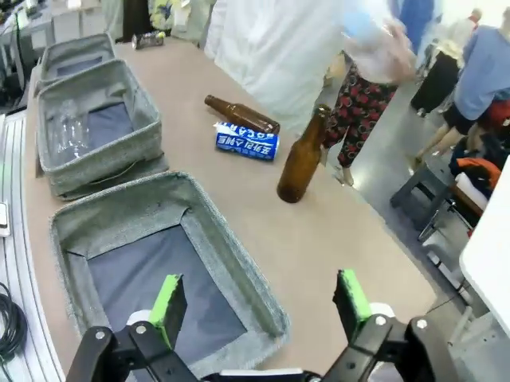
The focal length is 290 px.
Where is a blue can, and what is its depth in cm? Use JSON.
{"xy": [240, 139], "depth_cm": 56.3}
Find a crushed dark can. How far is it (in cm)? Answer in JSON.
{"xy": [153, 39], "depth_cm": 86.2}
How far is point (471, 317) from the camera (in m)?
1.340
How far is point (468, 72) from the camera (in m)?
1.499
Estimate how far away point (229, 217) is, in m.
0.482
